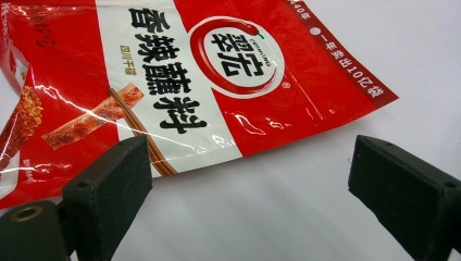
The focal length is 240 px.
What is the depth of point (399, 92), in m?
0.181
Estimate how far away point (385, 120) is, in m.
0.166
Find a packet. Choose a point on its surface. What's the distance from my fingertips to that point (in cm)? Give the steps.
Where the fingertips would meet: at (248, 143), depth ≈ 11.2 cm
Packet: at (226, 76), depth ≈ 15.4 cm
Ahead = object depth - fingertip depth = 15.4 - 11.2 = 4.2 cm
Right of the fingertips ≈ -1.1 cm
Down from the fingertips ≈ -4.1 cm
Total distance = √(ahead² + right² + down²) = √(4.2² + (-1.1)² + (-4.1)²) = 6.0 cm
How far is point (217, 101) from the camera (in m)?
0.144
